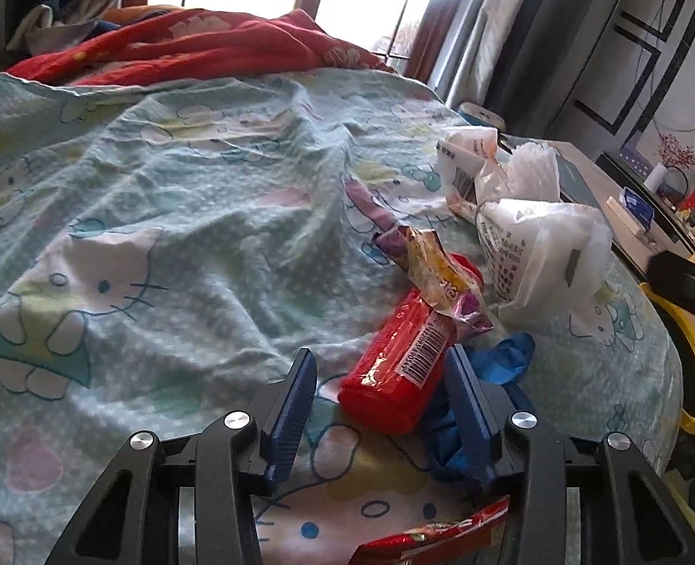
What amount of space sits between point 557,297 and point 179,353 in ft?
0.592

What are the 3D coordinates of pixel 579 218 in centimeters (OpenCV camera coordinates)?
(11.0, -3.1, 12.8)

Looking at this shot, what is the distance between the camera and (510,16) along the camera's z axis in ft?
3.944

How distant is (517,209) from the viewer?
0.510 feet

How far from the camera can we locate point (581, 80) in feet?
4.996

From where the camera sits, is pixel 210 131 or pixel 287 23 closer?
pixel 210 131

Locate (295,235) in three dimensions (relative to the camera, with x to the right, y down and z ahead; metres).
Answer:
(-0.029, -0.026, 0.180)

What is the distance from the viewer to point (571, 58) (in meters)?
1.424

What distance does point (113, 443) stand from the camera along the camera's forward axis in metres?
0.097

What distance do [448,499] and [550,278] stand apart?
0.370 feet

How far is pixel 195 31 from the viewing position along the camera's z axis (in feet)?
1.161

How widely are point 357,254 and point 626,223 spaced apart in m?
1.037

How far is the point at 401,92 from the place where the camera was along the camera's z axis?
399 mm

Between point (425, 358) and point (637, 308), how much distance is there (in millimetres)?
279

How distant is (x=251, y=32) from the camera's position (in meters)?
0.319

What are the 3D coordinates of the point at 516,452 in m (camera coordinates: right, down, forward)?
(0.039, 0.041, 0.065)

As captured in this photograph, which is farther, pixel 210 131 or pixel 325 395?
pixel 210 131

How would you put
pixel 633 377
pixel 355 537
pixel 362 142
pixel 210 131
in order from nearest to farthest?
pixel 355 537 < pixel 633 377 < pixel 210 131 < pixel 362 142

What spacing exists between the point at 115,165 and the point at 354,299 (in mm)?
195

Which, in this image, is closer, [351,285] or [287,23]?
[351,285]

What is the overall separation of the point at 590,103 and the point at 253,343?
8.840 ft

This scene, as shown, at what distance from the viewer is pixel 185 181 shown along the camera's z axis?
195 mm

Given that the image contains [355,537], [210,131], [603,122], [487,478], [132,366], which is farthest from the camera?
[603,122]
